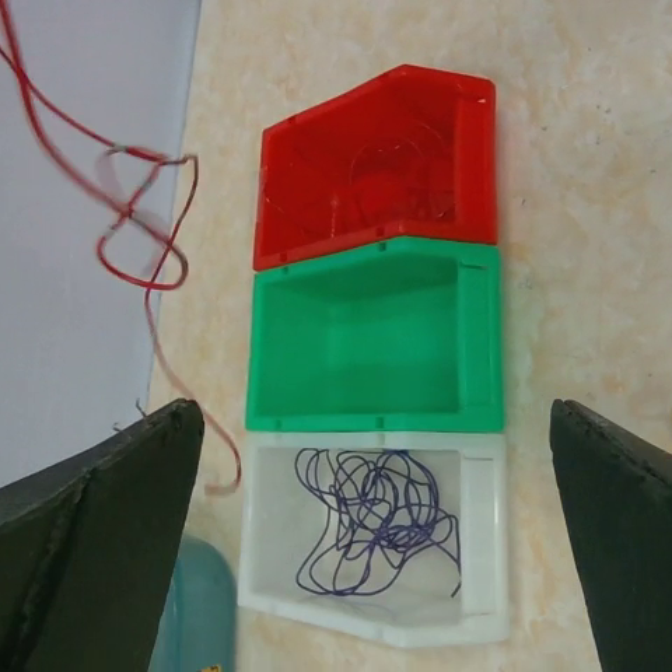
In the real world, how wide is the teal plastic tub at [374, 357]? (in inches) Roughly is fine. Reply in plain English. The estimated width of the teal plastic tub at [374, 357] is 5 inches.
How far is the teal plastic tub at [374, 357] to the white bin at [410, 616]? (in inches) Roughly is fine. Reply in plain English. From the teal plastic tub at [374, 357] to the white bin at [410, 616] it is 8 inches.
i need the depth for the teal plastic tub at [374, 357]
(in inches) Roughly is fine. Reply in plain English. The camera sees the teal plastic tub at [374, 357] at a depth of 19 inches.
